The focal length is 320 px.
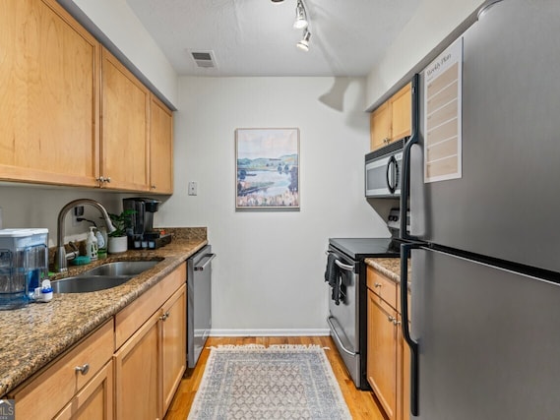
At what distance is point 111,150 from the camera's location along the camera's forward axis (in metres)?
1.72

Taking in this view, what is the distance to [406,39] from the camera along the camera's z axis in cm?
210

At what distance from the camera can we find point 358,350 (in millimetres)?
2087

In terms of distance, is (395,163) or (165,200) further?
(165,200)

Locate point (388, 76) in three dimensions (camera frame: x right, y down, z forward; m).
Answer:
(0.82, -1.02, 2.44)

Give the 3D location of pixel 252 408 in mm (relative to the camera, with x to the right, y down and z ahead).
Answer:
(-168, 1201, 1899)

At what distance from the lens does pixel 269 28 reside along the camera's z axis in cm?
210

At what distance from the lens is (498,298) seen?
682 millimetres

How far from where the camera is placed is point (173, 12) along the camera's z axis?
190cm

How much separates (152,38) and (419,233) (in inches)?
85.9

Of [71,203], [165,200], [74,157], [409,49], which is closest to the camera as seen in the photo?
[74,157]

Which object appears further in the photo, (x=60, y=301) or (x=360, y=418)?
(x=360, y=418)

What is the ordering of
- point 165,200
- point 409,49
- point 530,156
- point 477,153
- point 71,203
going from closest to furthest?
point 530,156
point 477,153
point 71,203
point 409,49
point 165,200

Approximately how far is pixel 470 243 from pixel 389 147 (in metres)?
1.69

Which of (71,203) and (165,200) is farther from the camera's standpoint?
(165,200)

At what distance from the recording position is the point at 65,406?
817 millimetres

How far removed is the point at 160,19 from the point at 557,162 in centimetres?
218

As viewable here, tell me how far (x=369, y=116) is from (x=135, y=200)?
2.18 meters

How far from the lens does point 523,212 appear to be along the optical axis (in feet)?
2.03

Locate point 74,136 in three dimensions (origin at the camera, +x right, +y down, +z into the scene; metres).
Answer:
(-0.92, -0.33, 1.37)

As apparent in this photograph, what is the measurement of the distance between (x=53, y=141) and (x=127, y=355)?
909 mm

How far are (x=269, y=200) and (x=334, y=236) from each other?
695 mm

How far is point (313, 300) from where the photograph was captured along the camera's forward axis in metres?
2.96
